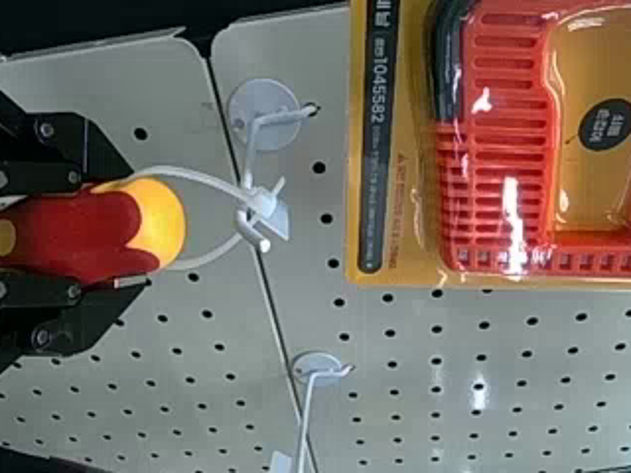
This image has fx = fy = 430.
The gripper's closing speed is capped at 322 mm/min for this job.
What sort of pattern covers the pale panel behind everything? The panel is dotted with rows of small dark round holes.
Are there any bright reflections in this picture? Yes, there are shiny white glare spots on the red plastic item and on the pale panel.
Estimate the distance from the camera to the yellow backing card at (590, 186). [mm] Return JSON. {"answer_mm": 126}
Which of pixel (4, 99) and pixel (241, 341) is the camera farther from? Return JSON. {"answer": "pixel (241, 341)"}
camera distance: pixel (146, 123) less than pixel (166, 397)? Return JSON. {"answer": true}
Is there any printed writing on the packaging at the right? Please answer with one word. Yes
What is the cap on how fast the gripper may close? The gripper's closing speed is capped at 322 mm/min.
